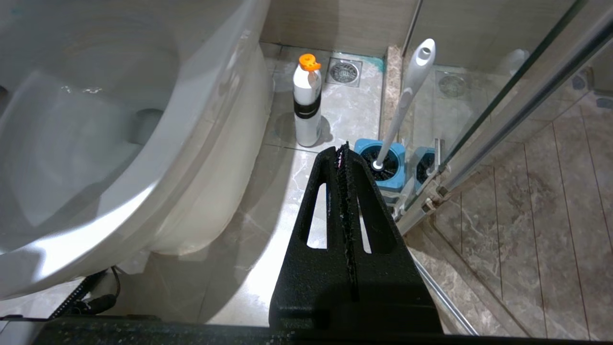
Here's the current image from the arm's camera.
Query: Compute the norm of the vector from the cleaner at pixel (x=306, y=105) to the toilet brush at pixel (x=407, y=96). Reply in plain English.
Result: Straight line: 27.9 cm.
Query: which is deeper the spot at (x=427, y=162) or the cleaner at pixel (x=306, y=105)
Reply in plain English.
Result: That would be the cleaner at pixel (x=306, y=105).
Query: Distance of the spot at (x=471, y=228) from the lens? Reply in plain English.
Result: Looks like 67.9 cm.
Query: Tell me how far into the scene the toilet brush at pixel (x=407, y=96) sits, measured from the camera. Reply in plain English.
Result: 40.1 cm from the camera.
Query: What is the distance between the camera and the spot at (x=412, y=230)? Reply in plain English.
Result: Depth: 64.9 cm.
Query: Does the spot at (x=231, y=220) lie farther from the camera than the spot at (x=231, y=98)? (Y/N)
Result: Y
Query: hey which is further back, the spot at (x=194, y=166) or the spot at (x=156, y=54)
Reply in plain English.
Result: Probably the spot at (x=156, y=54).
